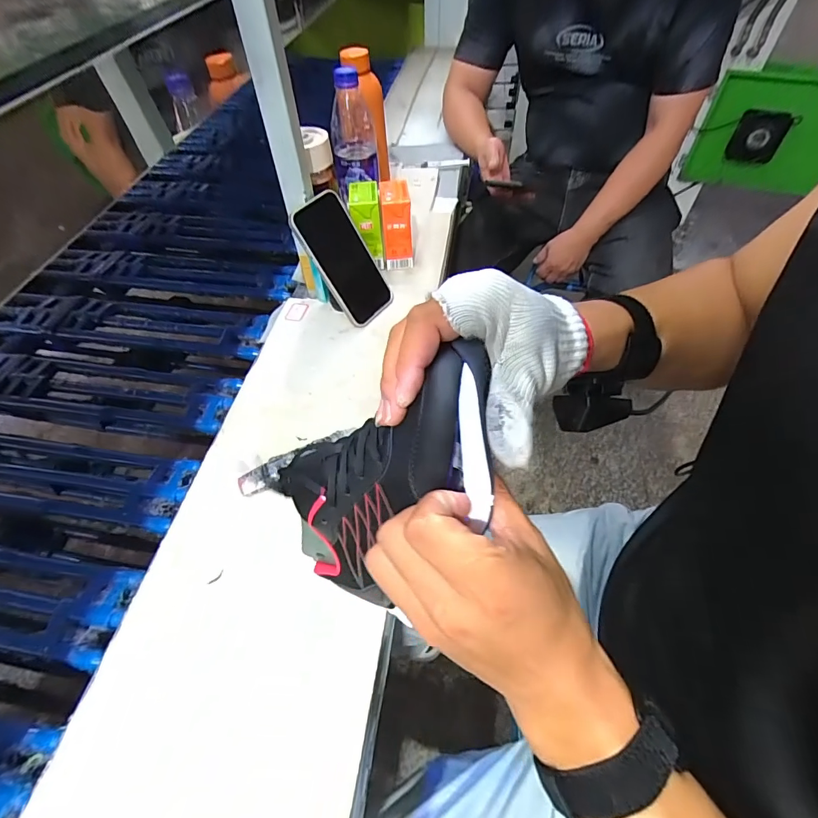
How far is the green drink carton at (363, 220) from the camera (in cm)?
63.1
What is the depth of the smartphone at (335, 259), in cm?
56.2
